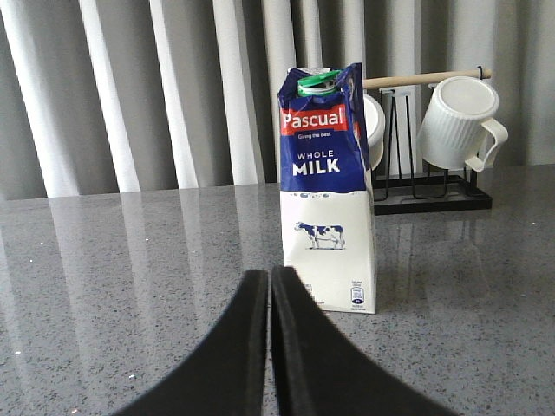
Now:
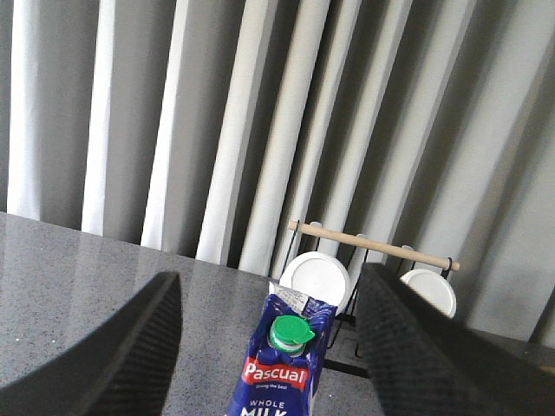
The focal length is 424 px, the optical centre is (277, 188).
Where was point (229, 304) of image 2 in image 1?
[276, 201]
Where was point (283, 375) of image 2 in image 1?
[322, 121]
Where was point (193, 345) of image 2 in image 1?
[249, 228]
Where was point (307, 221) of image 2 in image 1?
hidden
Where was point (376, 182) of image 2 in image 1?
[384, 43]
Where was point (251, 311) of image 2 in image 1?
hidden
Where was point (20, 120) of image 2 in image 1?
[32, 99]
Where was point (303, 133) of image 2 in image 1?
[295, 18]
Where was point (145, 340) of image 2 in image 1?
on the gripper
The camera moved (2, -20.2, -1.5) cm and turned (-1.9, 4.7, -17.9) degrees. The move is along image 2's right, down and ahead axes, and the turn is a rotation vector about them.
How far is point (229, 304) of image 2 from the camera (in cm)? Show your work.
In image 1: (276, 201)
Lens distortion: small
With the camera's turn undone = (276, 201) rotated by (1.9, -4.7, 17.9) degrees = (240, 181)
Parallax in y = 181 − 304 = -123 px
Pixels from centre = 181 − 188 = -7 px
Depth = (focal length × move down − pixels from centre × move ahead) ÷ parallax = (424 × (-20.2) − (-7) × (-1.5)) ÷ (-123) = (-8564.8 − 10.5) ÷ (-123) = -8575.3 ÷ (-123) = 69.7 cm
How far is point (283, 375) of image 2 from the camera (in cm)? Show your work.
In image 1: (322, 121)
Lens distortion: small
With the camera's turn undone = (322, 121) rotated by (1.9, -4.7, 17.9) degrees = (308, 119)
Parallax in y = 119 − 375 = -256 px
Pixels from centre = 119 − 188 = -69 px
Depth = (focal length × move down − pixels from centre × move ahead) ÷ parallax = (424 × (-20.2) − (-69) × (-1.5)) ÷ (-256) = (-8564.8 − 103.5) ÷ (-256) = -8668.3 ÷ (-256) = 33.9 cm
